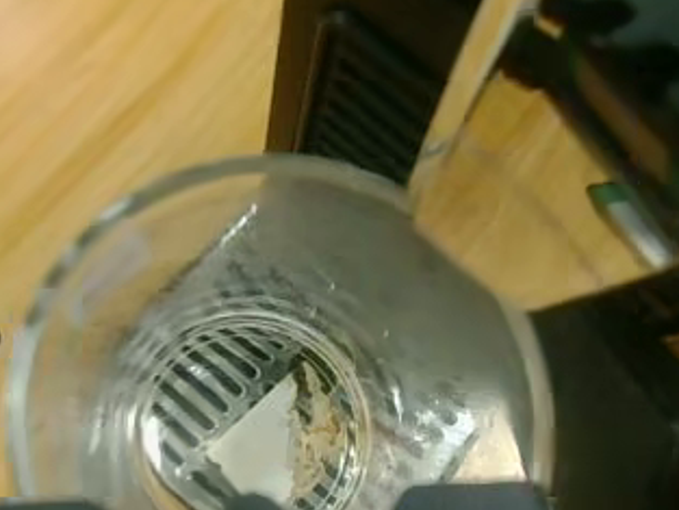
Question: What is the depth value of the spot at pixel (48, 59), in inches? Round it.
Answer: 8 in

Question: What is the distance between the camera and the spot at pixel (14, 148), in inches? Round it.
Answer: 8 in

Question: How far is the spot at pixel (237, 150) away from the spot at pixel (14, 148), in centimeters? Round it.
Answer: 7 cm

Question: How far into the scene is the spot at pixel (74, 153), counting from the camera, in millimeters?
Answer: 198 mm

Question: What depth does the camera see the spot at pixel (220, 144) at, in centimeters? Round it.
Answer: 21 cm

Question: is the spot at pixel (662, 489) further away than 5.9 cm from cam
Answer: yep

